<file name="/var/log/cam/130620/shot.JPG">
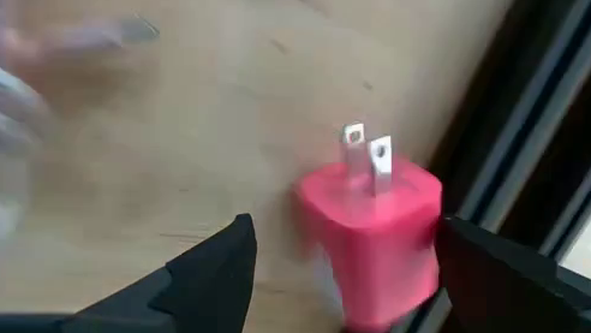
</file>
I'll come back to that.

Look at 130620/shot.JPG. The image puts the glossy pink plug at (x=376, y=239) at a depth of 9.7 cm.
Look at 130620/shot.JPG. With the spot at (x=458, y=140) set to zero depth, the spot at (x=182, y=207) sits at -2.3 cm.
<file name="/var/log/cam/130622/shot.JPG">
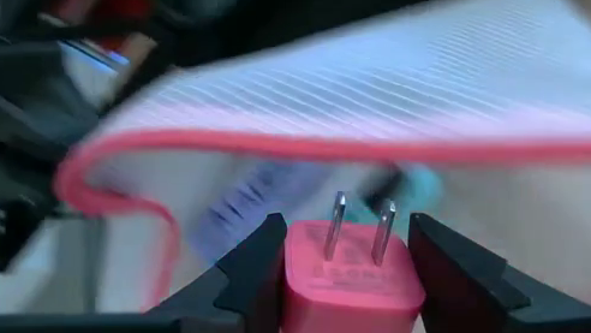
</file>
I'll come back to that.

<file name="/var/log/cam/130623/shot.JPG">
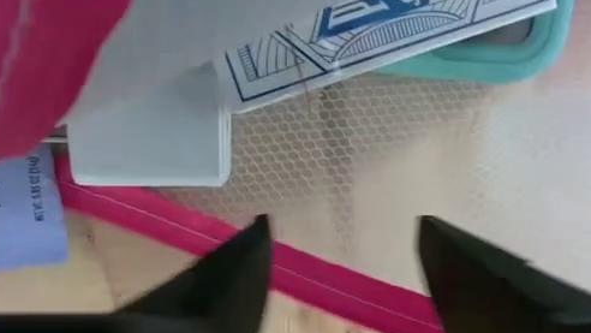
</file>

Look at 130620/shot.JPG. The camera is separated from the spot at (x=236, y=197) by 12.0 cm.
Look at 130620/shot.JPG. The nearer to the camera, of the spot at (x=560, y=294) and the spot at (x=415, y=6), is the spot at (x=560, y=294).
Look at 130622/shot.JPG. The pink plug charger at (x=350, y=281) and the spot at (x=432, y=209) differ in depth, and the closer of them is the pink plug charger at (x=350, y=281).
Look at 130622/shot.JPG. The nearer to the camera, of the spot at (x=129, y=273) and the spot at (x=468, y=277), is the spot at (x=468, y=277).
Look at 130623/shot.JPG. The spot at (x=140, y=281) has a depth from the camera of 15.6 cm.
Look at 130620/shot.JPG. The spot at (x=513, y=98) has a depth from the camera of 12.2 cm.
